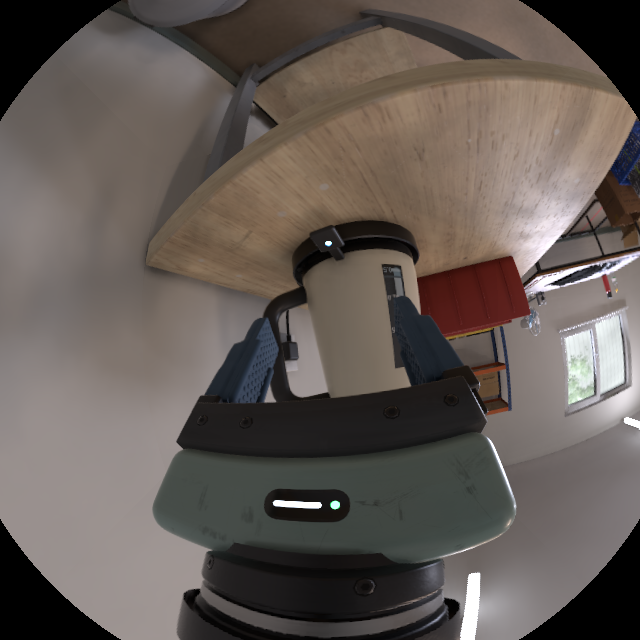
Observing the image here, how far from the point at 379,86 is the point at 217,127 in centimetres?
53.6

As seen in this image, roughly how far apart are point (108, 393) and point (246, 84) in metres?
0.752

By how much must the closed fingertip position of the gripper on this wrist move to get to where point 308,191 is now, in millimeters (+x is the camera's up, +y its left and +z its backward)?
(117, 18, -25)

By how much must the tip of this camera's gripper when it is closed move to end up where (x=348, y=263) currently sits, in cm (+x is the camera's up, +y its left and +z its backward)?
(6.4, -2.2, -8.2)

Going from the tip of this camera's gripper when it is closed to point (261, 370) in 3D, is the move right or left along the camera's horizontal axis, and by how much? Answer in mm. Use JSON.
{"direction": "left", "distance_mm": 42}

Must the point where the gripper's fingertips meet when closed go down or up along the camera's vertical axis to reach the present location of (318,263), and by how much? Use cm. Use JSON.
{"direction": "up", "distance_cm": 6.8}

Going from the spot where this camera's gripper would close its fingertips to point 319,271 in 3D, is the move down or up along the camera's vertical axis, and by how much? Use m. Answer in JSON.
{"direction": "up", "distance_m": 0.059}

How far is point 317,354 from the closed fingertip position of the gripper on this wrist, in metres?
0.462

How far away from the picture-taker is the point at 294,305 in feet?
0.952

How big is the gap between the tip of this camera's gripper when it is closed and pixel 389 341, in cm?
9.6

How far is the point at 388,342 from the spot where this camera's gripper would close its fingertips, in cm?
9.6

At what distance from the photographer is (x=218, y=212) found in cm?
18.4

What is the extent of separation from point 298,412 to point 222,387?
0.048m

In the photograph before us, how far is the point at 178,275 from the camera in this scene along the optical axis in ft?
0.957

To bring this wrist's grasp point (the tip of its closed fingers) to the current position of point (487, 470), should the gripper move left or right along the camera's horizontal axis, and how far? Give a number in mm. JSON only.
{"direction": "right", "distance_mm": 29}

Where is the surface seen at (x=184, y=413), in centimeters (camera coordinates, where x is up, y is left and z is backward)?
(-12.9, 18.6, -25.6)

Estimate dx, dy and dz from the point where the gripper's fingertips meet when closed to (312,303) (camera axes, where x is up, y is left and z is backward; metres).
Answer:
(0.023, 0.017, -0.119)

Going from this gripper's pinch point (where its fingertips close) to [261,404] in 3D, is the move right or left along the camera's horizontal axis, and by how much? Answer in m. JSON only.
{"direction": "left", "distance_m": 0.027}

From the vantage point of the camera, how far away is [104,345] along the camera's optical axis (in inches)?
7.04

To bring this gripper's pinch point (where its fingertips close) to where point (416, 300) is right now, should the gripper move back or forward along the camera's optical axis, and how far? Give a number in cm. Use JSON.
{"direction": "forward", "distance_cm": 9.8}
